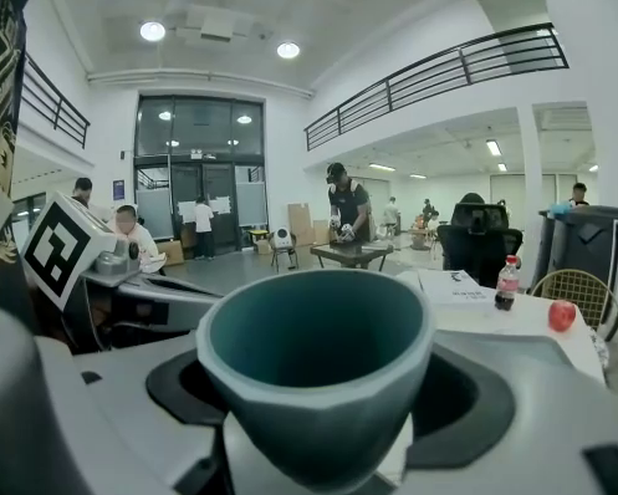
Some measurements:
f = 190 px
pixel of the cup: (313, 351)
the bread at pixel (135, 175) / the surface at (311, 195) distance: Can't see any bread
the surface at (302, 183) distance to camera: 5.71 m
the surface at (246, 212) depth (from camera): 5.26 m
